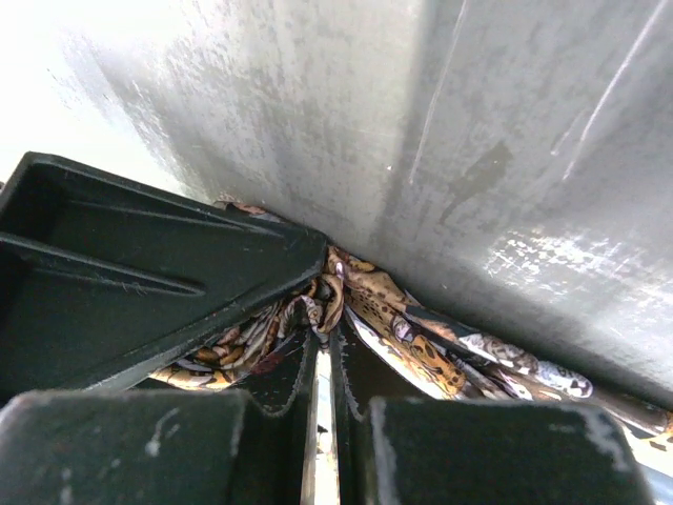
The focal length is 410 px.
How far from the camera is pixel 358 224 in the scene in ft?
0.35

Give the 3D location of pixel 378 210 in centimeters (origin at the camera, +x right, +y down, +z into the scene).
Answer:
(1.0, -1.0, 9.5)

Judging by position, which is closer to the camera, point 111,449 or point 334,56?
point 111,449

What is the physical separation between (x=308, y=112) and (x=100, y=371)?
0.255 ft

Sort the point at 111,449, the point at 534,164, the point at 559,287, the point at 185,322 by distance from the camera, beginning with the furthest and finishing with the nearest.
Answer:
the point at 185,322 > the point at 559,287 > the point at 534,164 > the point at 111,449

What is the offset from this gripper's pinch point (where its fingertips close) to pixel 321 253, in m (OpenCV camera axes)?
(-0.001, -0.021, -0.031)

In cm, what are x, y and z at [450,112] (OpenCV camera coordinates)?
(1.7, -2.2, 6.2)

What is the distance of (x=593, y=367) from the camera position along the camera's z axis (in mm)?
102

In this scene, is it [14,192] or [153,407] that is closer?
[153,407]

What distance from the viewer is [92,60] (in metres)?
0.11

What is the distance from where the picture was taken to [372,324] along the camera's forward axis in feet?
0.41

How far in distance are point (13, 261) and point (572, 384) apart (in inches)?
5.65

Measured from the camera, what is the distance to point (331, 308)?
0.404ft

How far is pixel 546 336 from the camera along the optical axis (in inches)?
4.01

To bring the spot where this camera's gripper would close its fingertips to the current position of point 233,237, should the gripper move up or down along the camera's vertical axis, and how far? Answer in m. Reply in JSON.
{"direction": "up", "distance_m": 0.025}

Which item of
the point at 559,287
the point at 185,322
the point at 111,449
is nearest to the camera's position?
the point at 111,449

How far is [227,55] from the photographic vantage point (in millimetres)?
78

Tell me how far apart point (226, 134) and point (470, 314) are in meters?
0.08

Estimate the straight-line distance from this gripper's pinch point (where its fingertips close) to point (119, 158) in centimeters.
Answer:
10.2

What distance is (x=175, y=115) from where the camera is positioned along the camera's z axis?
0.11 metres

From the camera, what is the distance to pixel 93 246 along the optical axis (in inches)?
4.36

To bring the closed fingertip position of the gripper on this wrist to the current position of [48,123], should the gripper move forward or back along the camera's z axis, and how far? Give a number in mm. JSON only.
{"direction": "forward", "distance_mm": 25}

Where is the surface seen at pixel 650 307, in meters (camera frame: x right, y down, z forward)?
(0.057, 0.009, 0.074)

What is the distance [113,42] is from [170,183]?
0.06 metres

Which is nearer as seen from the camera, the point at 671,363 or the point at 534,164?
the point at 534,164

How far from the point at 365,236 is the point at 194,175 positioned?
65 mm

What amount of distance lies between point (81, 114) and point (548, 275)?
15.6cm
